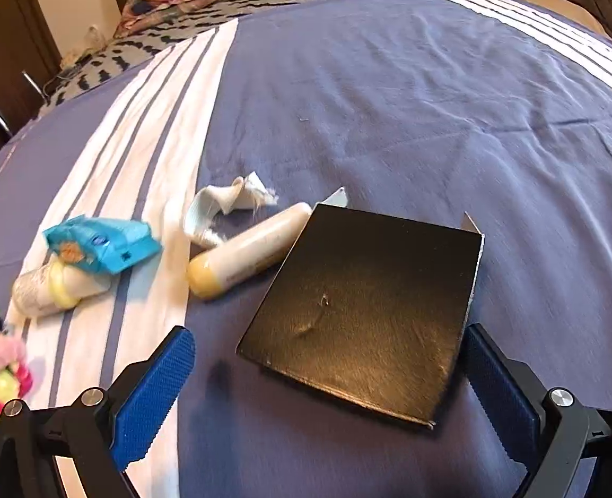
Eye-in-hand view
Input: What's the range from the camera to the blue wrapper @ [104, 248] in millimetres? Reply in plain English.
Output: About 150 mm.
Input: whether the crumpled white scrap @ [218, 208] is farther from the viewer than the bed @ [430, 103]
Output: nope
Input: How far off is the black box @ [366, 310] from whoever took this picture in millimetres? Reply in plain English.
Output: Approximately 109 mm.
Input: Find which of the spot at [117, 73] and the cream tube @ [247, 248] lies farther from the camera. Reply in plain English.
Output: That would be the spot at [117, 73].
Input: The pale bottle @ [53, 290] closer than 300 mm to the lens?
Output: yep
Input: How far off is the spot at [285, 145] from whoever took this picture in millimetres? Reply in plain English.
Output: Close to 217 mm.
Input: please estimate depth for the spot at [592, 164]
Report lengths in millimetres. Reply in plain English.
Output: Approximately 158 mm.
